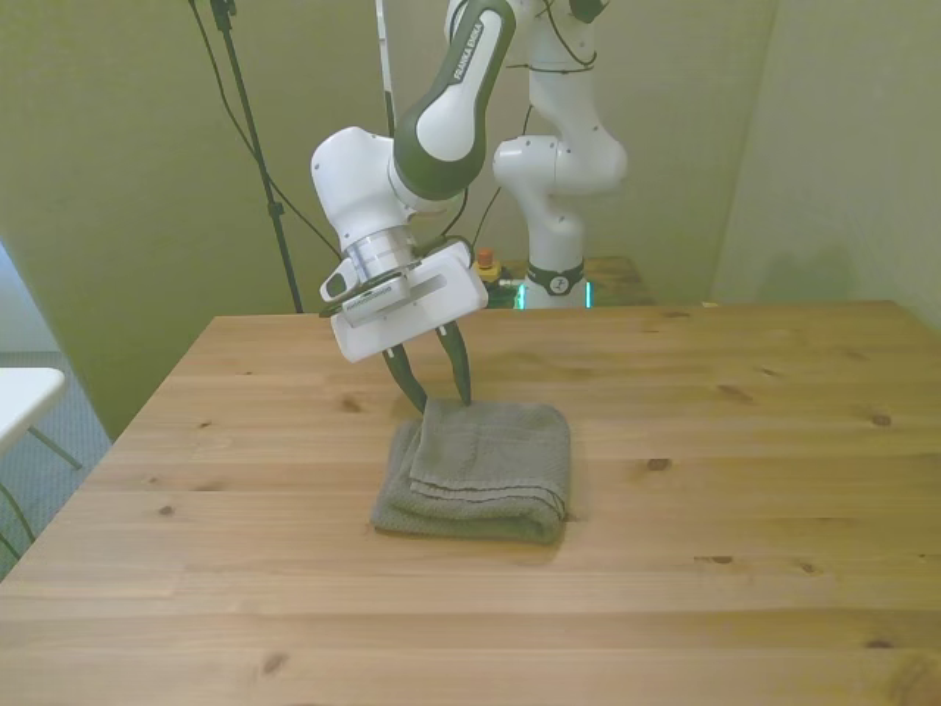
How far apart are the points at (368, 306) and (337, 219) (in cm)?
10.8
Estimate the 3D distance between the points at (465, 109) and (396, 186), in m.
0.12
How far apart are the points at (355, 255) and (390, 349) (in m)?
0.12
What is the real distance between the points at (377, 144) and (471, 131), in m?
0.14
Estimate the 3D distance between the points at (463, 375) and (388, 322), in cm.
11.1
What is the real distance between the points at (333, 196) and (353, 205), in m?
0.03
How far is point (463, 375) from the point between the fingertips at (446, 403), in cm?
4.9
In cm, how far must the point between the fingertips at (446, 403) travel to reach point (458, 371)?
5.2
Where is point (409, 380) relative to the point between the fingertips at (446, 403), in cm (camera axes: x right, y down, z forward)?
-4.6, -2.9, 0.3
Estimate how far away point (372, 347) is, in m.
0.71
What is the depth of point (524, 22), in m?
0.71
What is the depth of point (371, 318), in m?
0.70
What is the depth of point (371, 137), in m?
0.68
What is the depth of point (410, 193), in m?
0.65
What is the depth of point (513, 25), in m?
0.66
